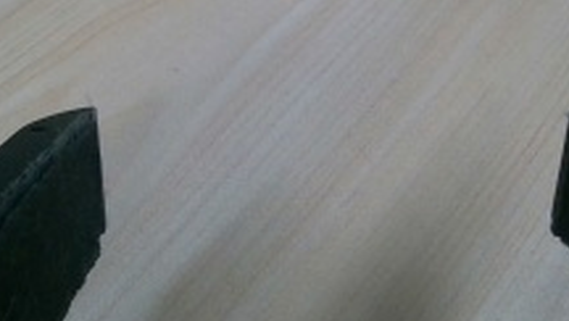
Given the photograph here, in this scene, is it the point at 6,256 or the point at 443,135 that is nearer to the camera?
the point at 6,256

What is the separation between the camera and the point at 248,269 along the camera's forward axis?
0.130m

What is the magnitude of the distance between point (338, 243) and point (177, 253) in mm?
36

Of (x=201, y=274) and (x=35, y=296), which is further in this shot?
(x=201, y=274)

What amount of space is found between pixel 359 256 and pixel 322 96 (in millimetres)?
42

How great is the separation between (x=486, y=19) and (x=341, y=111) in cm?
5.2

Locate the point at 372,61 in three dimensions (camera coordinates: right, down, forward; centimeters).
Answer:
(2.4, -2.7, 15.2)

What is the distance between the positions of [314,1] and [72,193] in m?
0.099

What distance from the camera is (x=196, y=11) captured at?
15.8 cm

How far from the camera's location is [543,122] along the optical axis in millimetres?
146

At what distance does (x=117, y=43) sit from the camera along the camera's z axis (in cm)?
15.3

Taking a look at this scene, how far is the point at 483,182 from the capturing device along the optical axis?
0.139 metres

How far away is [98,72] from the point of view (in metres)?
0.149

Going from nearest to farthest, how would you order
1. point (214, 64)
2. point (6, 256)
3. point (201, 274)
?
point (6, 256) < point (201, 274) < point (214, 64)

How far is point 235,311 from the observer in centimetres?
12.6

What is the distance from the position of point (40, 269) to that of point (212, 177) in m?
0.065

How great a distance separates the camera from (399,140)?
143 millimetres

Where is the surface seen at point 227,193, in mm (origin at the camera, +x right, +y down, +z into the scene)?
(-13, 8, 137)

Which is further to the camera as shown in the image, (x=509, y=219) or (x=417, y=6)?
(x=417, y=6)

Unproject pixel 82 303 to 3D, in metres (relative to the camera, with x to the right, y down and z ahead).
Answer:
(-0.043, 0.031, 0.126)

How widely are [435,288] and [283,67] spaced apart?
0.066 m

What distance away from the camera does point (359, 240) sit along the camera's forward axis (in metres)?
0.133

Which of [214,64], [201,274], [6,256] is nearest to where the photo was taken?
[6,256]
